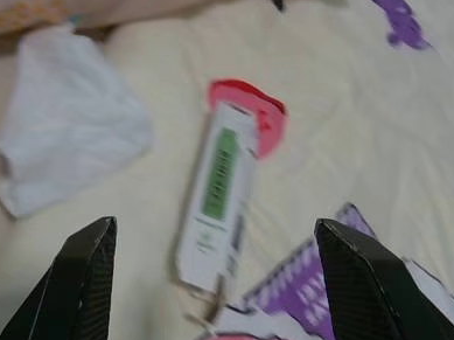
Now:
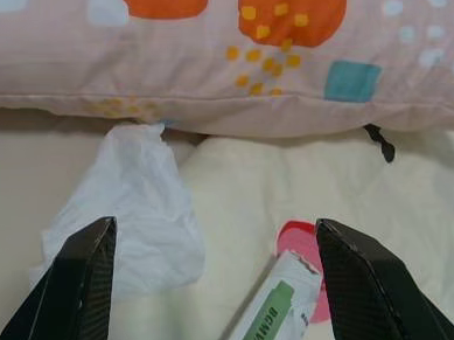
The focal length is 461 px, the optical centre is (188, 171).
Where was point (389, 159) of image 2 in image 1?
[280, 8]
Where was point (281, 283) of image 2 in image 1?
[224, 130]
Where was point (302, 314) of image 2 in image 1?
[250, 150]
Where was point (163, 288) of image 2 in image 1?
[124, 161]
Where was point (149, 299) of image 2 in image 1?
[115, 176]
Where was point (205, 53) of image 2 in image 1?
out of view
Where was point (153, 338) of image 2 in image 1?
[129, 207]
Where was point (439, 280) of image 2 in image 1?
[348, 99]
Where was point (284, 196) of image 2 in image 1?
[202, 61]
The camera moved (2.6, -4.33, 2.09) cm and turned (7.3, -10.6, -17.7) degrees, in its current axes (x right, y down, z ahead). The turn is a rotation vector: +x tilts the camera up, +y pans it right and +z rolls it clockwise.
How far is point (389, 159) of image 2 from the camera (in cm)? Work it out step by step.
Match in image 1: (280, 8)
Lens distortion: small
With the camera's turn undone = (280, 8) rotated by (-7.3, 10.6, 17.7) degrees = (406, 112)
Parallax in y = 112 - 159 = -47 px
Pixels from centre = 112 - 171 = -59 px
Depth = (focal length · move down - pixels from centre · move ahead) / parallax = (461 · (-4.33) - (-59) · 2.09) / (-47) = (-1996.13 - (-123.31)) / (-47) = -1872.82 / (-47) = 39.8 cm
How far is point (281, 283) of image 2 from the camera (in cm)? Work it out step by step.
Match in image 1: (224, 130)
Lens distortion: small
With the camera's turn undone = (224, 130) rotated by (-7.3, 10.6, 17.7) degrees = (313, 214)
Parallax in y = 214 - 283 = -69 px
Pixels from centre = 214 - 171 = 43 px
Depth = (focal length · move down - pixels from centre · move ahead) / parallax = (461 · (-4.33) - 43 · 2.09) / (-69) = (-1996.13 - 89.87) / (-69) = -2086 / (-69) = 30.2 cm
